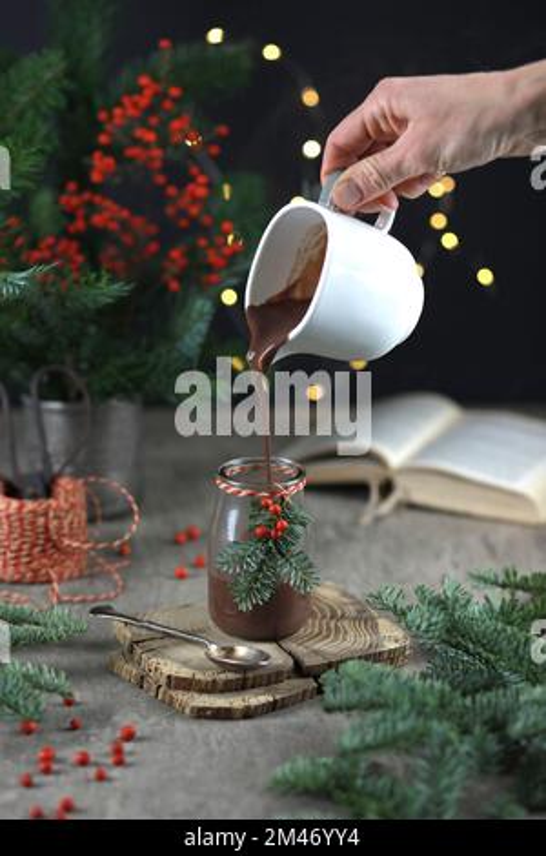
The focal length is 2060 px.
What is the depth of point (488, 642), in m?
1.178
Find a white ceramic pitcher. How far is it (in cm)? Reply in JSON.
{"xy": [344, 285], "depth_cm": 119.3}
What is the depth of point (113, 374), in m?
1.489
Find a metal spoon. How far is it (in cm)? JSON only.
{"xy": [212, 649], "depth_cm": 122.8}
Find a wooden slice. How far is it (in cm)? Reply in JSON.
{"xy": [219, 698], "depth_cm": 119.9}
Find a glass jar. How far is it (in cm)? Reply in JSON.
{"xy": [248, 536], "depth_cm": 124.3}
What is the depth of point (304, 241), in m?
1.261
